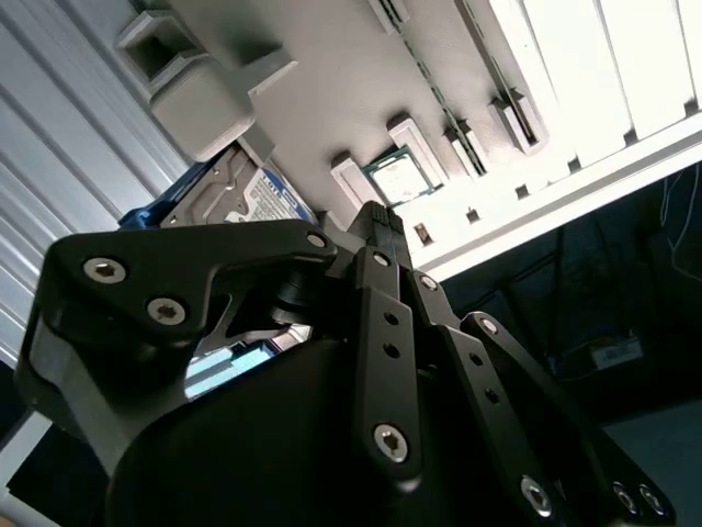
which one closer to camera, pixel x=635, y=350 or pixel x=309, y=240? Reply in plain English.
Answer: pixel x=309, y=240
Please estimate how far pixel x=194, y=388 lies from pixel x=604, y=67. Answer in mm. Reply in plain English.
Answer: My estimate is 433mm.
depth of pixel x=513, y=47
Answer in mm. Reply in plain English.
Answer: It's 272mm away.
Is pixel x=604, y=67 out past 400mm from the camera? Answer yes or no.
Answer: no
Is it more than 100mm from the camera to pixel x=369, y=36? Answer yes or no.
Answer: yes
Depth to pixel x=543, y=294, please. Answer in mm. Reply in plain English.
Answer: I'd say 1303mm.
